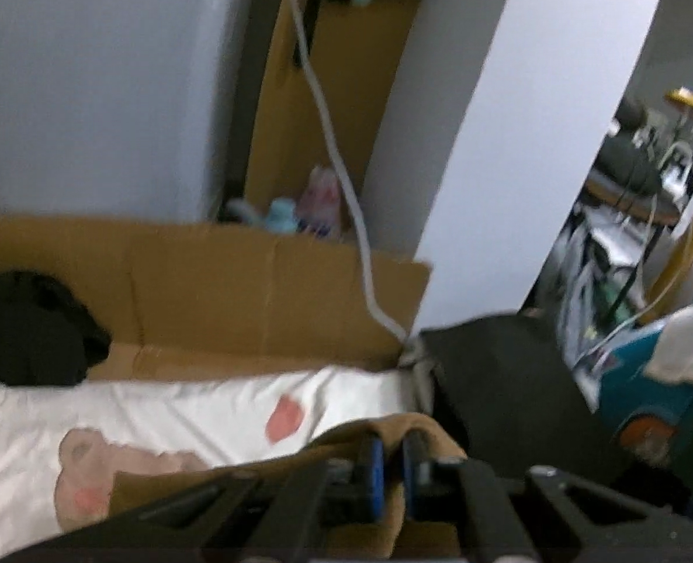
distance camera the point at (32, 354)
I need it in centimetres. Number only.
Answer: 49.7
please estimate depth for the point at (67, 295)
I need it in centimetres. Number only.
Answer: 57.7
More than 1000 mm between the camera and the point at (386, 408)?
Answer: No
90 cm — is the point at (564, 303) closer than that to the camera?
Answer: Yes
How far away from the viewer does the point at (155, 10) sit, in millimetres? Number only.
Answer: 440
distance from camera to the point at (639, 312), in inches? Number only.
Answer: 37.9
